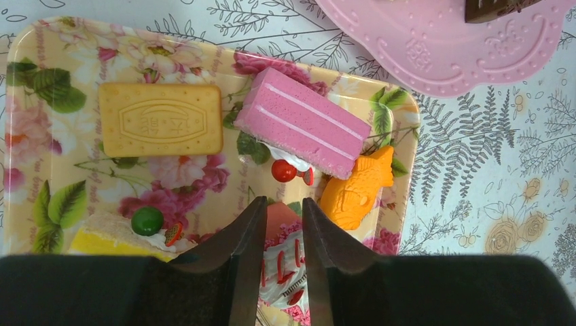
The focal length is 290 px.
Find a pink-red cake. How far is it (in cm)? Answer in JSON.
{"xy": [289, 117], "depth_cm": 14.4}
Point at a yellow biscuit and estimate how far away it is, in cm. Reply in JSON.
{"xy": [161, 118], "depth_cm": 14.2}
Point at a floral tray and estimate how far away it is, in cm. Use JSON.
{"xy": [73, 53], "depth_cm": 13.4}
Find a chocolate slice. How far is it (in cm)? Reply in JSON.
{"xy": [481, 15], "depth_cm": 19.4}
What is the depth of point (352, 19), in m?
0.165
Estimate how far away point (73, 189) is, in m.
0.143
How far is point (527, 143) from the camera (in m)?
0.249
